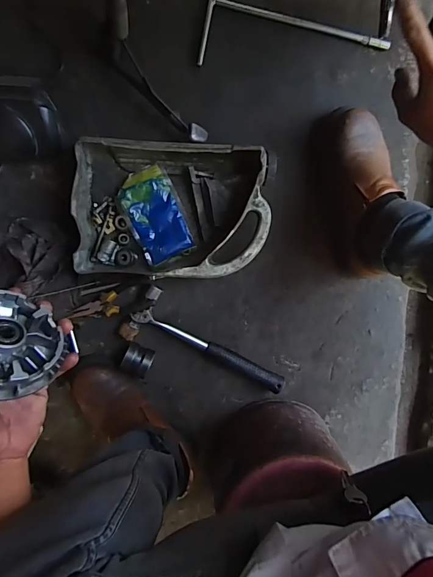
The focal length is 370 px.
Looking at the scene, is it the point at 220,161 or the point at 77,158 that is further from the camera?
the point at 220,161

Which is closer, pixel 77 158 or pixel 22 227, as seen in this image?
pixel 77 158

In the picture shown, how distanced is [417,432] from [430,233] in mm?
541

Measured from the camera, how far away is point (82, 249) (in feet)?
1.899

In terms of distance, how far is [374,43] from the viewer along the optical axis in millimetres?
617

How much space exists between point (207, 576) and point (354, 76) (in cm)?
73.5

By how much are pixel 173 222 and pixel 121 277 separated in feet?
0.427

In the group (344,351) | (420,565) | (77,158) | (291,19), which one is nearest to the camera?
(420,565)

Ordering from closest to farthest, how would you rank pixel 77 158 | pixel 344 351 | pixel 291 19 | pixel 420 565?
pixel 420 565 < pixel 77 158 < pixel 291 19 < pixel 344 351

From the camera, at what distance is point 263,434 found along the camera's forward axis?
613 mm

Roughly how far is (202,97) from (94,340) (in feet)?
1.519

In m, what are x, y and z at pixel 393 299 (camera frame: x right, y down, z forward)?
(0.337, 0.020, 0.703)

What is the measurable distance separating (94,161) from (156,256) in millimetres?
185

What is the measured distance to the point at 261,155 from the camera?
56.9 centimetres

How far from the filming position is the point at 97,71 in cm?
58.7

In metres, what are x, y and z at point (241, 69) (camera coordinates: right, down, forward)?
(0.041, -0.368, 0.618)

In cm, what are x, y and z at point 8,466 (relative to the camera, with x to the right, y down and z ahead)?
(-20.8, 17.8, 36.8)

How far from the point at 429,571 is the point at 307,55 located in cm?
69.1

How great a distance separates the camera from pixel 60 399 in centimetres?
67.9

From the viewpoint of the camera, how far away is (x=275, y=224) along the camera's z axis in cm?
65.2

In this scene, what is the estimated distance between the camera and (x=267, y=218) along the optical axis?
0.599 meters

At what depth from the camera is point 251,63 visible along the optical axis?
618mm

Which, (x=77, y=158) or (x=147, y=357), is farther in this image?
(x=147, y=357)
